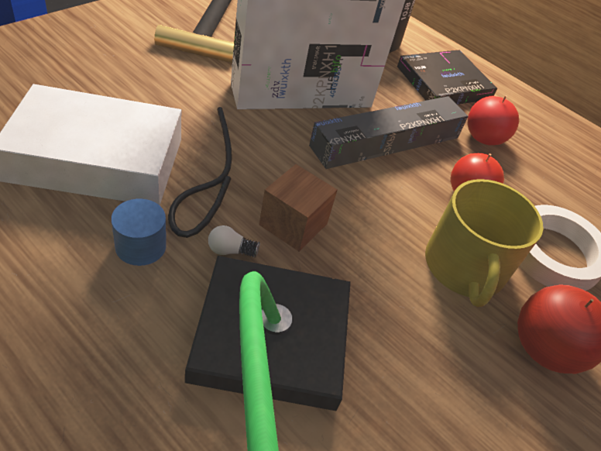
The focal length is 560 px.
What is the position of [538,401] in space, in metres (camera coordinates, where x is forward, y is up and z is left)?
(0.505, -0.158, -0.214)

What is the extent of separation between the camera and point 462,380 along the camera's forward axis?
0.51 metres

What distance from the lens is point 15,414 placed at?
1.393ft

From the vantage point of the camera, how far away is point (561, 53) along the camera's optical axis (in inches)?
42.44

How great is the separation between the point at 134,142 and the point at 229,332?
0.763 feet

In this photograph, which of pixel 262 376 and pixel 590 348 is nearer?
pixel 262 376

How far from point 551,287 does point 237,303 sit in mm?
288

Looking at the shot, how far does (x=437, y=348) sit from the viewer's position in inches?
20.66

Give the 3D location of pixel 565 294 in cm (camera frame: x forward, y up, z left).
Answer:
(49.9, -6.2, -23.6)

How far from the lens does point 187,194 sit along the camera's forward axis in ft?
1.95

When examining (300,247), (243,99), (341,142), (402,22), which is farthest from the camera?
(402,22)

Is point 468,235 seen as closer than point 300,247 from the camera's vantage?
Yes

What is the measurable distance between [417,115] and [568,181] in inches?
8.56

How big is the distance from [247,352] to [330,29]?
0.50m

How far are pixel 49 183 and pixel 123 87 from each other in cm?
19.2

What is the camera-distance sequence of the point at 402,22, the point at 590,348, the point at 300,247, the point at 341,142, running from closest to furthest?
1. the point at 590,348
2. the point at 300,247
3. the point at 341,142
4. the point at 402,22

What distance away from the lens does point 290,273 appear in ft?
1.71

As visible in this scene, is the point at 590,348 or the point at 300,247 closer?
the point at 590,348

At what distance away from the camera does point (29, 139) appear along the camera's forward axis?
0.55m

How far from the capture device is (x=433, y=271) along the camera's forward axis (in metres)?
0.58

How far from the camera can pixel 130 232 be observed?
50.4 centimetres

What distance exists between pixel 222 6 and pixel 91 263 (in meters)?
0.48

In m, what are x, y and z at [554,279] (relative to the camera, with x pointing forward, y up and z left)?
(0.588, -0.056, -0.266)
